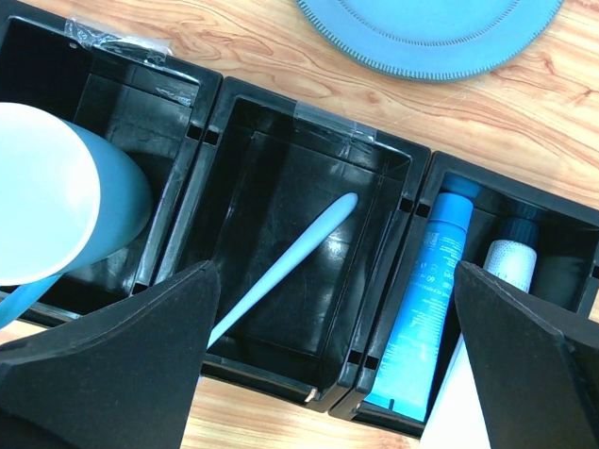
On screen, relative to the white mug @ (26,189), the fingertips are lower.
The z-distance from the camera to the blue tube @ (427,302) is 10.3 in.
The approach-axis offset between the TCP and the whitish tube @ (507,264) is 2.9 in.
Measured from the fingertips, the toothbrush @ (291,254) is 4.8 in away.
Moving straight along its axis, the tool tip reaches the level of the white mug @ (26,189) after 2.0 in.
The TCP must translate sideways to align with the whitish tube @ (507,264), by 4.8 in right.
